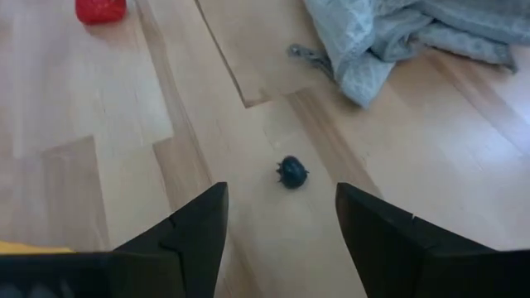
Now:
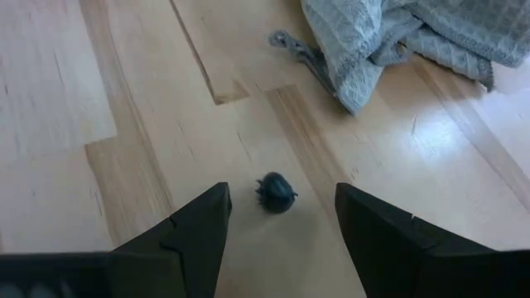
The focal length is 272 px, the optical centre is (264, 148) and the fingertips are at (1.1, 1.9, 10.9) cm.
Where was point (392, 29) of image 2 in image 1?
[394, 28]
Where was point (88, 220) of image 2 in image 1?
[156, 200]
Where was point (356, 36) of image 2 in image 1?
[348, 40]
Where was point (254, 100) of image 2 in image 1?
[276, 102]
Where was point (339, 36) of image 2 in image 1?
[337, 42]
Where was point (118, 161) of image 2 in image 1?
[175, 155]
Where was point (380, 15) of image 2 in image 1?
[371, 19]
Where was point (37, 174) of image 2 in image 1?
[122, 166]
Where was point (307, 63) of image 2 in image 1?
[322, 68]
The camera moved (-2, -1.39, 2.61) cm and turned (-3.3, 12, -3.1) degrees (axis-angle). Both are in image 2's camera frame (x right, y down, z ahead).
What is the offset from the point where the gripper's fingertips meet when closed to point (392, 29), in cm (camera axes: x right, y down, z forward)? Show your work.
Same point in image 1: (394, 28)
Lens distortion: small
Without the rotation = (394, 28) rotated by (3.3, -12, 3.1) degrees = (338, 24)
Shift in x = 338 - 392 = -54 px
Pixels from centre = 338 - 264 = 74 px
Depth = (focal length × move right - pixels from centre × move ahead) / shift = (272 × (-2) - 74 × 2.61) / (-54) = (-544 - 193.14) / (-54) = -737.14 / (-54) = 13.7 cm
Right of the camera = (x - centre x) × depth / focal length = (392 - 264) × 13.7 / 272 = 6.4 cm
Down from the camera = (y - centre y) × depth / focal length = (29 - 148) × 13.7 / 272 = -6.0 cm
Offset = (right, down, depth) - fingertips = (6.4, -6.0, 13.7) - (1.1, 1.9, 10.9) = (5.3, -7.9, 2.8) cm
Between the fingers? no
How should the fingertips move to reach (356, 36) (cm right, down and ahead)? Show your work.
Same point in image 1: (348, 40)
Lens distortion: small
Without the rotation = (348, 40) rotated by (3.3, -12, 3.1) degrees = (296, 30)
Shift in x = 296 - 356 = -60 px
Pixels from centre = 296 - 264 = 32 px
Depth = (focal length × move right - pixels from centre × move ahead) / shift = (272 × (-2) - 32 × 2.61) / (-60) = (-544 - 83.52) / (-60) = -627.52 / (-60) = 10.5 cm
Right of the camera = (x - centre x) × depth / focal length = (356 - 264) × 10.5 / 272 = 3.6 cm
Down from the camera = (y - centre y) × depth / focal length = (36 - 148) × 10.5 / 272 = -4.3 cm
Offset = (right, down, depth) - fingertips = (3.6, -4.3, 10.5) - (1.1, 1.9, 10.9) = (2.5, -6.2, -0.4) cm
Between the fingers? no
